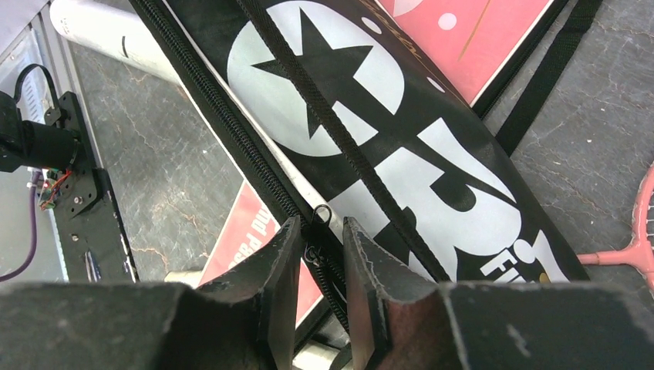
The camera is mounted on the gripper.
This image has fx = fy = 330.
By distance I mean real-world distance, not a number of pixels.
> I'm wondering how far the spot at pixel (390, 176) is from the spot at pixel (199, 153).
Just about 296 mm.
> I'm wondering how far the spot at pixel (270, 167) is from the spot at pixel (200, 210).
Just about 278 mm.
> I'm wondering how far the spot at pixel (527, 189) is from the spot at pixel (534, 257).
Just about 59 mm.
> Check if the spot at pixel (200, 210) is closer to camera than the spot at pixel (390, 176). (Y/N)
N.
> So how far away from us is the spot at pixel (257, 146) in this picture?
Close to 154 mm.
